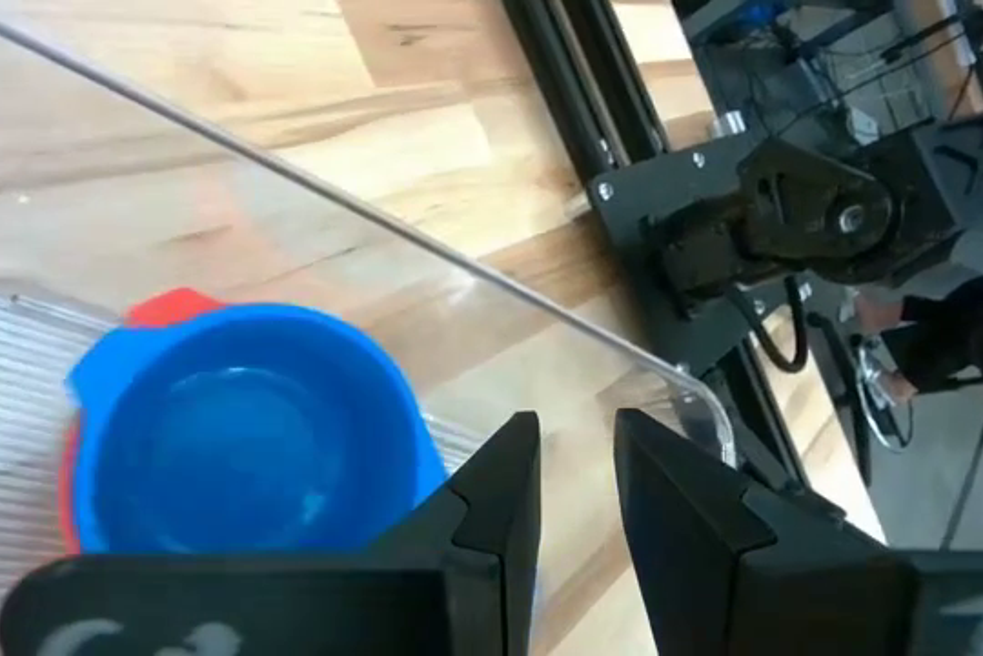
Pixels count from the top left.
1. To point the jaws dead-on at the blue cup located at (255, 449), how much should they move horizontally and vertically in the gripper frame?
Jog 92 millimetres to the left and 39 millimetres down.
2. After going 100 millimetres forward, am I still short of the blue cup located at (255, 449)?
no
